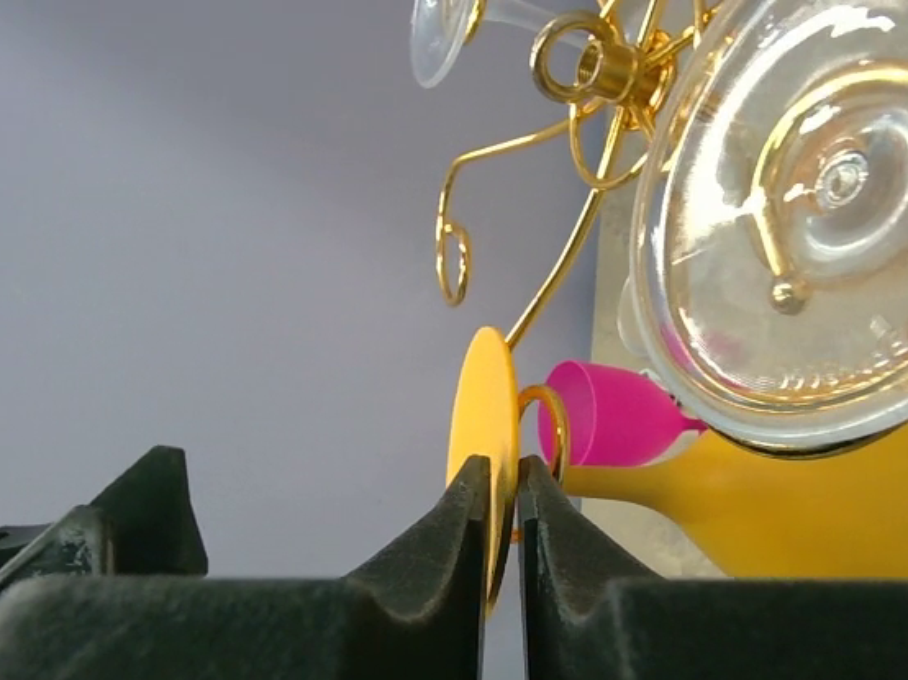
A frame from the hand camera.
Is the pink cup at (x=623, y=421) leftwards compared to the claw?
No.

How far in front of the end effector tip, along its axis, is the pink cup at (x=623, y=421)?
19.1 centimeters.

